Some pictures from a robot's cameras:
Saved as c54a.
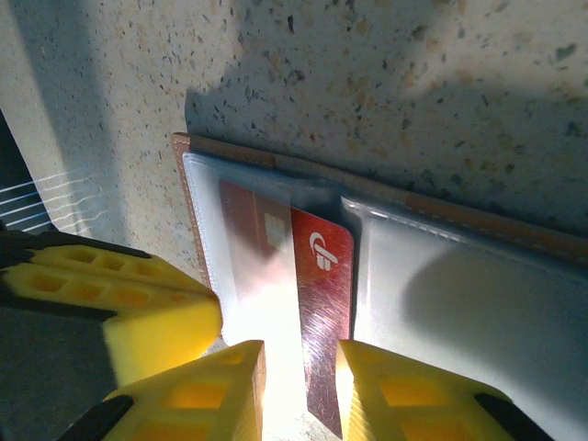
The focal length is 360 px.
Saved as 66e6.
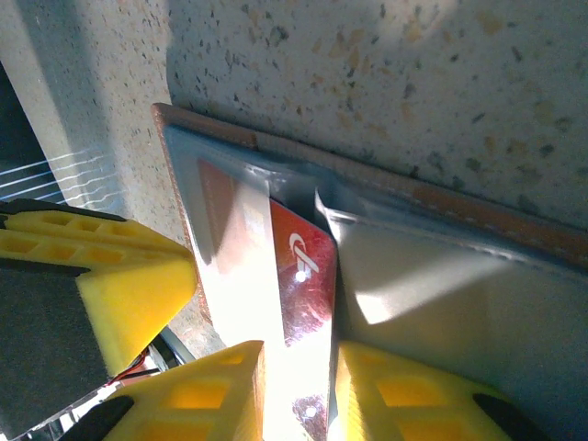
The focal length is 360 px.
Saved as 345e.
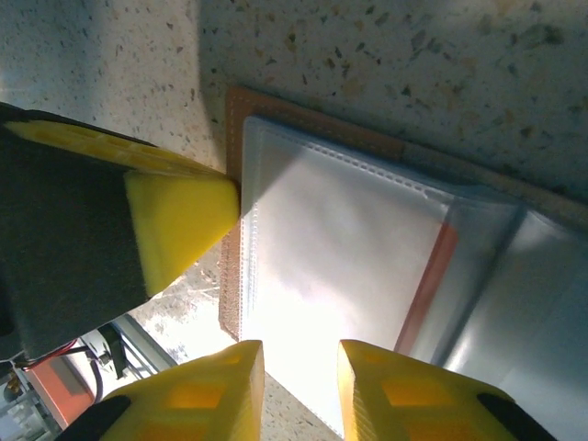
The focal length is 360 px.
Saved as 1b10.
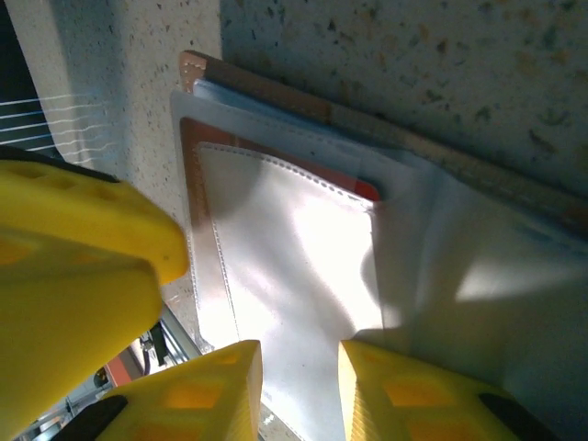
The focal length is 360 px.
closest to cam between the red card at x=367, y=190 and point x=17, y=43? the red card at x=367, y=190
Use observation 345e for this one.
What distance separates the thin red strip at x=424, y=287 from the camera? approx. 8.1 centimetres
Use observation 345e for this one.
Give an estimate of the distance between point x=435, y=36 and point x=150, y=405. approx. 8.5 centimetres
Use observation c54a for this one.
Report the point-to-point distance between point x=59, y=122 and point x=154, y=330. approx. 25.0 centimetres
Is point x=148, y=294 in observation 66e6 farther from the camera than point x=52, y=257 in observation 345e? yes
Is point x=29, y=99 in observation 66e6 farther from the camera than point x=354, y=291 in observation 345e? yes
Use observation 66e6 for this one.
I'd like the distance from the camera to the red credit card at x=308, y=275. approx. 8.7 centimetres
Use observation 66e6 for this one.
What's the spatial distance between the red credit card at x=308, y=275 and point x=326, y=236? approx. 1.5 centimetres
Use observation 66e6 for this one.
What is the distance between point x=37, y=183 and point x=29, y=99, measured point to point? approx. 23.9 centimetres
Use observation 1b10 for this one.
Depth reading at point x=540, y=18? approx. 4.5 centimetres
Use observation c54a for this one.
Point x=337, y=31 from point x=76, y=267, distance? approx. 10.5 centimetres
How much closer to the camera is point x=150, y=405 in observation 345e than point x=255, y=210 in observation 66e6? 3.2 centimetres
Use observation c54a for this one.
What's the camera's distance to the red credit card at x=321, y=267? approx. 10.0 centimetres
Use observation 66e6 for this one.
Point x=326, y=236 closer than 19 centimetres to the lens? yes
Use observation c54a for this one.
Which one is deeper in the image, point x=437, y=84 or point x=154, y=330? point x=154, y=330
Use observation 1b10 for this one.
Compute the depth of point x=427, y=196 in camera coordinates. approx. 6.2 centimetres
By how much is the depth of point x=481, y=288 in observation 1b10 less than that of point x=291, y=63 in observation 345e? 3.1 centimetres
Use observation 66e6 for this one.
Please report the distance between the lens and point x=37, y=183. approx. 58.6 centimetres
